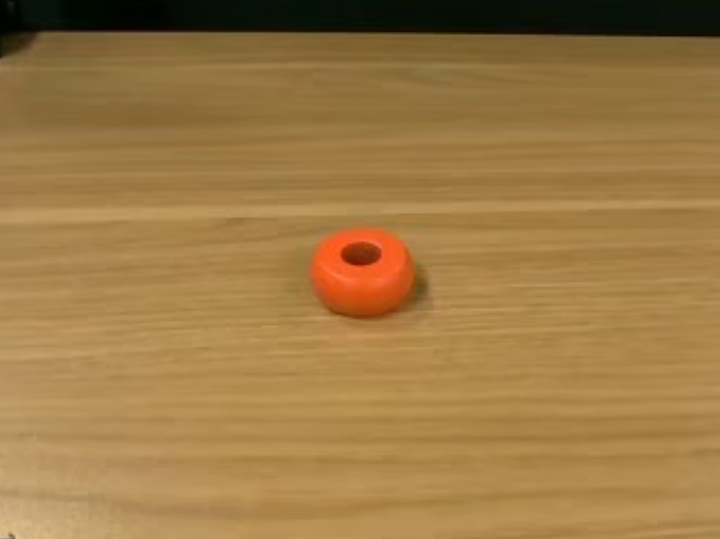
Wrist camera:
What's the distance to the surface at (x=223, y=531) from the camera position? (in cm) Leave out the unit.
26.8
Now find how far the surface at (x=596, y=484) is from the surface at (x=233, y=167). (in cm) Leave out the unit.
25.9
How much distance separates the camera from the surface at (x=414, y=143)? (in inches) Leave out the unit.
18.7
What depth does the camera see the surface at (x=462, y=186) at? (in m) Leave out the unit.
0.437
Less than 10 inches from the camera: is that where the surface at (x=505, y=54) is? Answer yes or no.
No
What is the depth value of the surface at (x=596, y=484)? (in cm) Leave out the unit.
28.0
